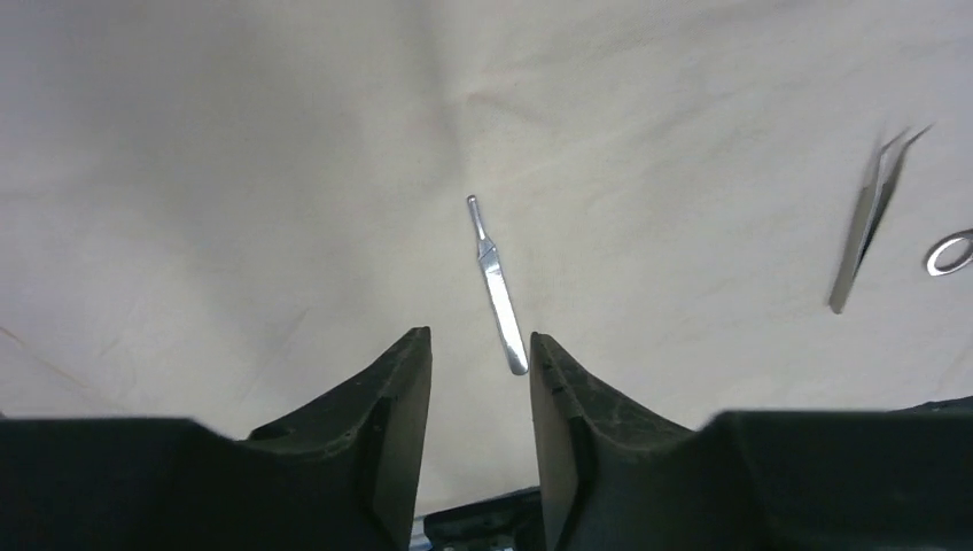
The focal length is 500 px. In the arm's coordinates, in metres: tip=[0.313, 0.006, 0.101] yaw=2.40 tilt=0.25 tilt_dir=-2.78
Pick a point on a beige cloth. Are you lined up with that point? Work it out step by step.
Beige cloth: pixel (251, 144)
Where the gripper would land: (456, 197)
Error right in the picture ≈ -0.081 m
Error up in the picture ≈ 0.029 m
Picture right, in the arm's axes = (cos(yaw), sin(yaw)) = (cos(2.40), sin(2.40)) = (-0.737, 0.675)
Picture up, in the arm's axes = (-sin(yaw), cos(yaw)) = (-0.675, -0.737)
Move = error right × picture right + error up × picture up = -0.081 × (-0.737, 0.675) + 0.029 × (-0.675, -0.737) = (0.040, -0.076) m
Goal = tip + move = (0.313, 0.006) + (0.040, -0.076) = (0.353, -0.070) m
Length of the move = √(0.040² + (-0.076)²) = 0.086 m
Lined up (within 0.02 m)? 0.086 ≥ 0.02, so no
